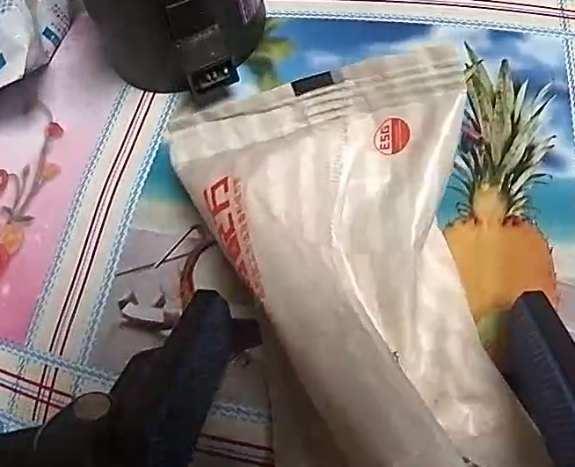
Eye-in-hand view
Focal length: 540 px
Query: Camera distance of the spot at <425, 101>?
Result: Looks like 123 mm.
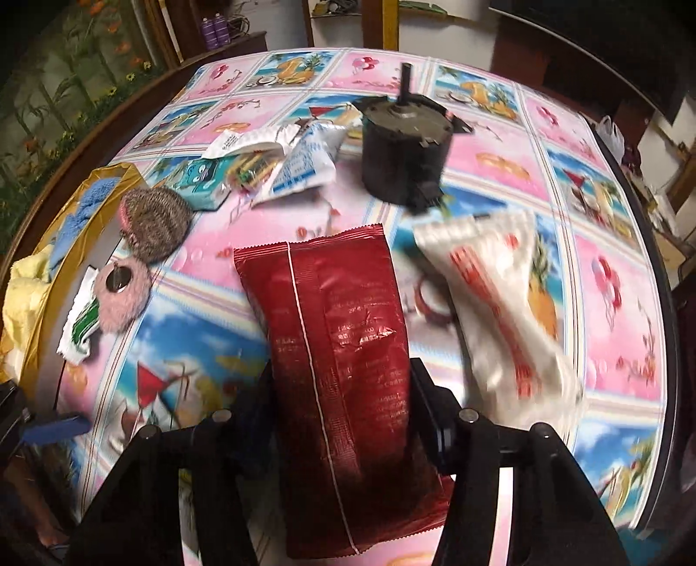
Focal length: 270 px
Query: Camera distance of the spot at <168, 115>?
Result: Looks like 312 mm.
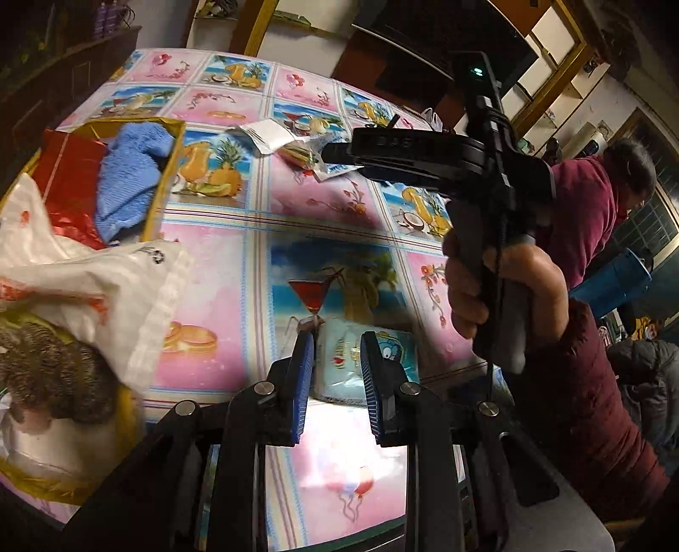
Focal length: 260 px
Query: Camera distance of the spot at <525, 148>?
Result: Looks like 1751 mm.
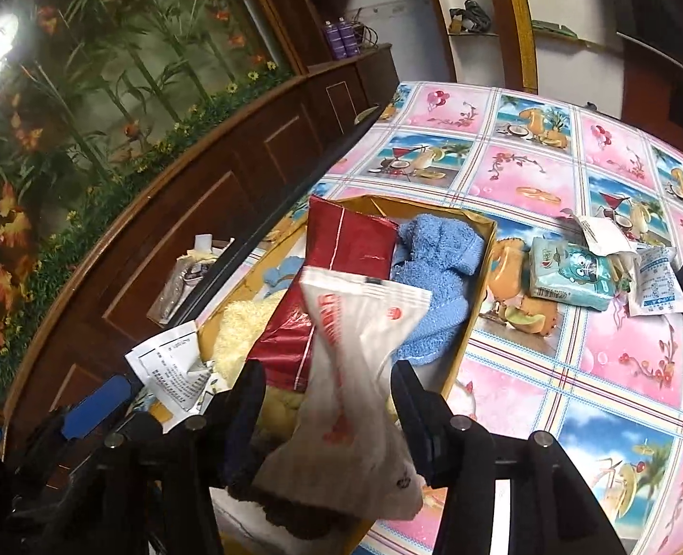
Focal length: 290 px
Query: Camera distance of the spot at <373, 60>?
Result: Looks like 1166 mm.
